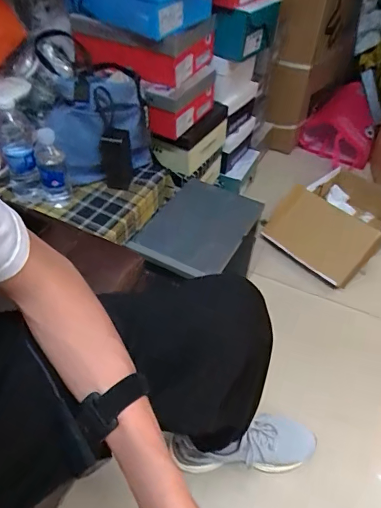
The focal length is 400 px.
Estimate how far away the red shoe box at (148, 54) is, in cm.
108.9
